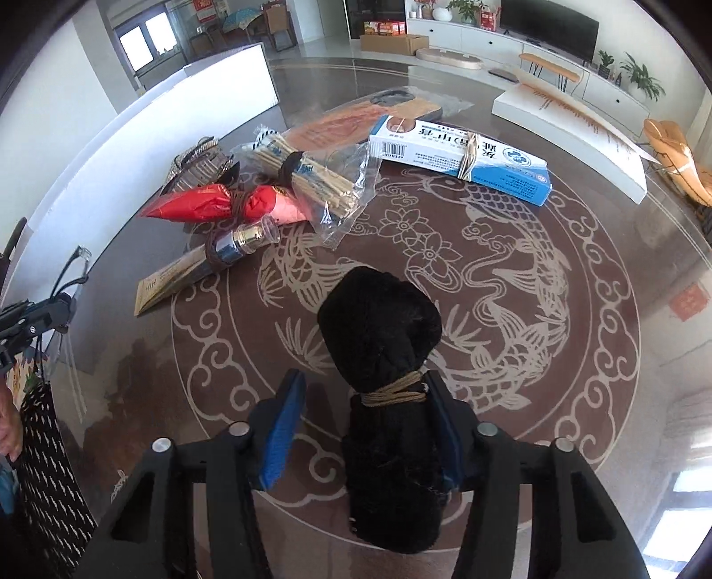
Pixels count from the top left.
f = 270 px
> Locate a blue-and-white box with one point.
column 459, row 153
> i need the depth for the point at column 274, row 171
Approx. 17.8 cm.
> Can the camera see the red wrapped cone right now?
Yes.
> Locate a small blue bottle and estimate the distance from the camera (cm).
Not found.
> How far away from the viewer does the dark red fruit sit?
Not in the image.
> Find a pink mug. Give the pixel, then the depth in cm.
Not found.
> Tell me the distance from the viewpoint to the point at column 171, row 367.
Approx. 14.5 cm.
